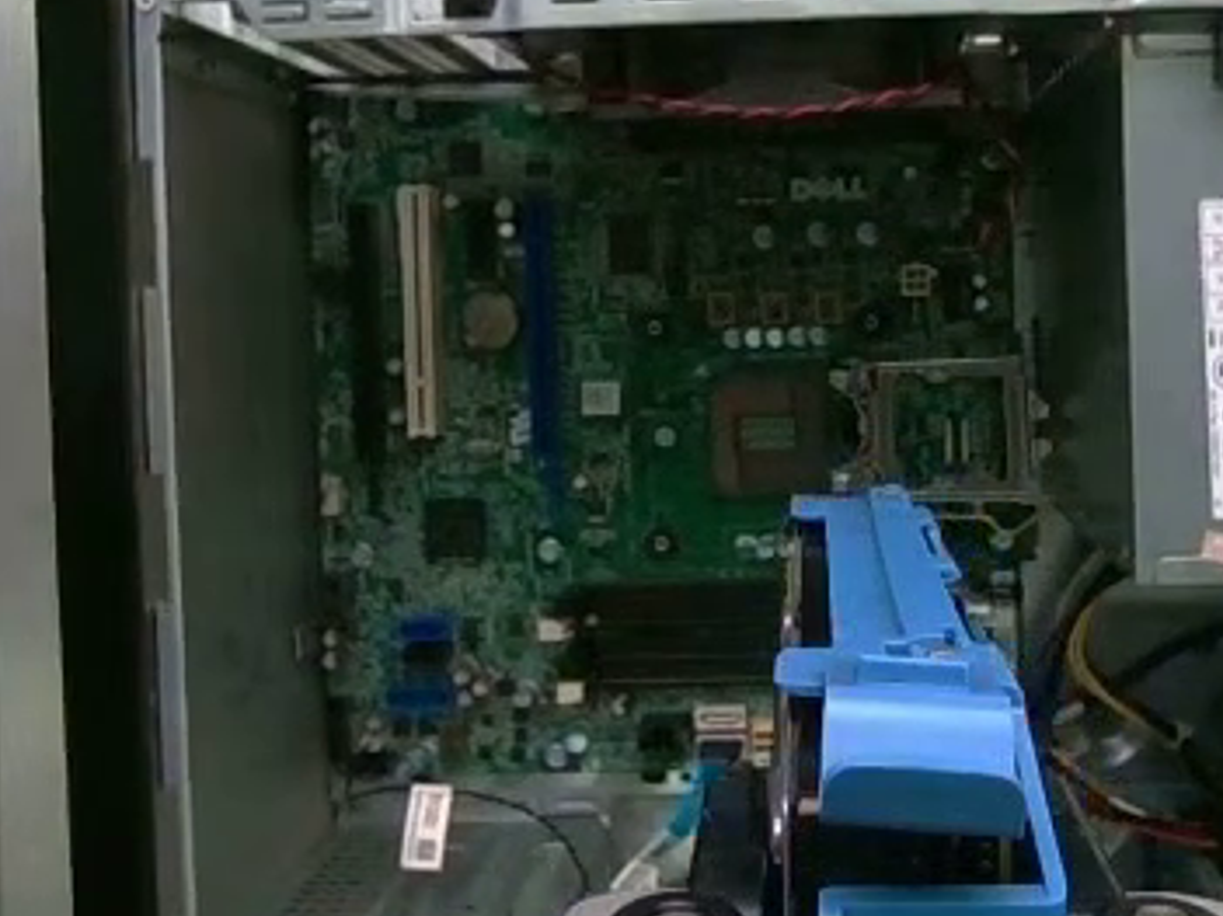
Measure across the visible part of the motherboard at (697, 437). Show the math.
Real size ≈ 24.3 cm
Opposite edges: (322, 437), (1033, 437)
Apparent size = 1033 − 322 = 711 px
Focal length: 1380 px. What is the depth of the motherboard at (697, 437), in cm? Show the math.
Depth = focal length × real size / apparent size = 1380 × 24.3 / 711 = 47.2 cm
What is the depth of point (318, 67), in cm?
46.1
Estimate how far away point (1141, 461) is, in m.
0.33
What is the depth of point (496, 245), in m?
0.47
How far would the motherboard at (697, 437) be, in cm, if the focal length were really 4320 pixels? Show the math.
Depth = focal length × real size / apparent size = 4320 × 24.3 / 711 = 147.6 cm
